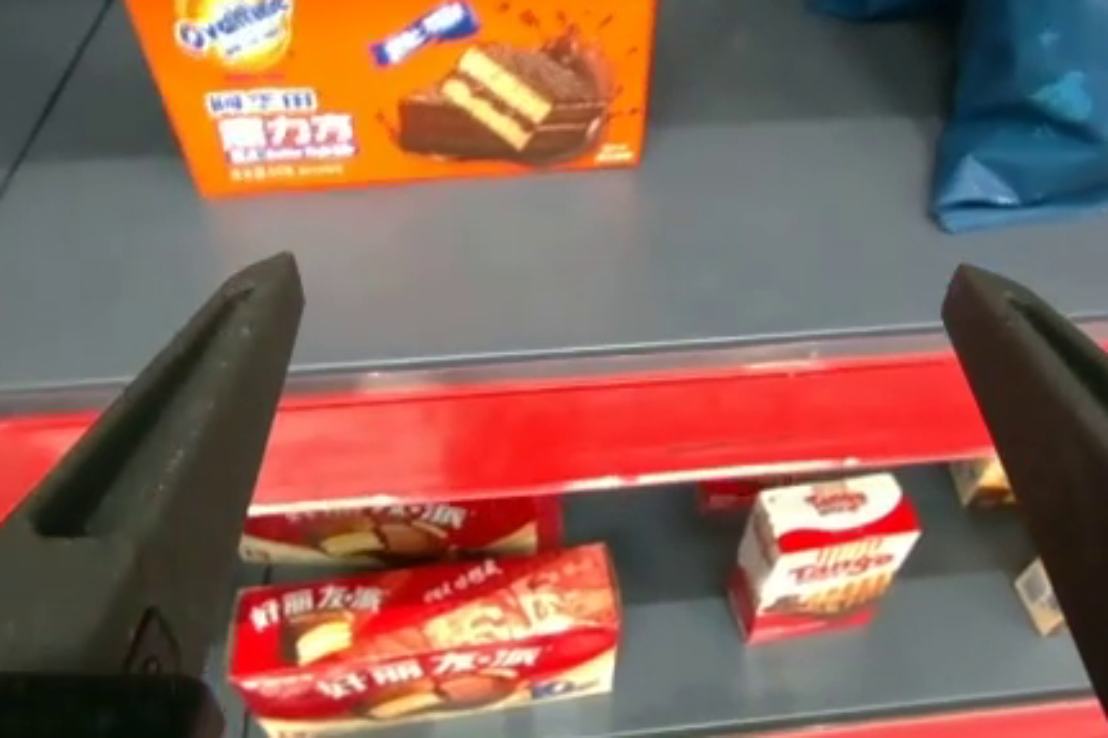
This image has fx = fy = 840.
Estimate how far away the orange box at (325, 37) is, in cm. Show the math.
Real size ≈ 17.8 cm
Opposite edges: (142, 43), (654, 27)
Apparent size = √((654 − 142)² + (43 − 27)²) = 512 px
Depth = focal length × real size ÷ apparent size = 840 × 17.8 ÷ 512 = 29.2 cm
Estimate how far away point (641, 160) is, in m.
0.354
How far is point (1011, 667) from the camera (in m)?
0.623
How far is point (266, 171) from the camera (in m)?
0.330
